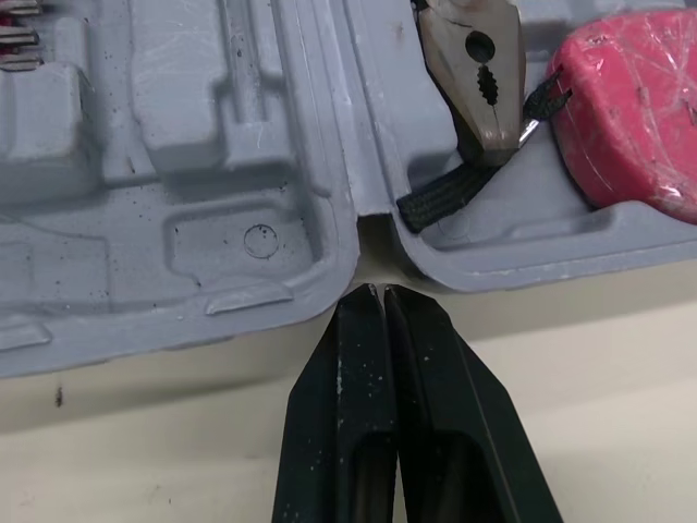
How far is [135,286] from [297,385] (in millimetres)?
48

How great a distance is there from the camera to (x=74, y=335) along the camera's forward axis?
0.240 feet

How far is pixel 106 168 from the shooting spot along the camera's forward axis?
9.5cm

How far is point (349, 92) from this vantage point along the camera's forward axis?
96 mm

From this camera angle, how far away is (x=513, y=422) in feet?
0.20

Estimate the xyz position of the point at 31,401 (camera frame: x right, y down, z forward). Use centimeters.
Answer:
(-6.6, 2.8, 8.8)

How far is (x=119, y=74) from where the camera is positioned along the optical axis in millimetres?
96

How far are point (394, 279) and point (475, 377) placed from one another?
0.04 m

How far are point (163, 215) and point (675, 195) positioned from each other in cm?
11.4

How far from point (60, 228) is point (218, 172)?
0.122 ft

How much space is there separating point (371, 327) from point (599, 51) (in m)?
0.09

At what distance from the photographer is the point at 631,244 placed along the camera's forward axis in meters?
0.09

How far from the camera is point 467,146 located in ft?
0.31

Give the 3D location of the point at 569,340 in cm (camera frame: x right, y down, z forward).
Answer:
(5.2, 1.8, 10.1)

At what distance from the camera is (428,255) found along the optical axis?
3.37 inches

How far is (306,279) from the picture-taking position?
0.273ft

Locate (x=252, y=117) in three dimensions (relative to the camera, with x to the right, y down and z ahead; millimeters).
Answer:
(-21, -32, 93)

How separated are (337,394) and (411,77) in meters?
0.07
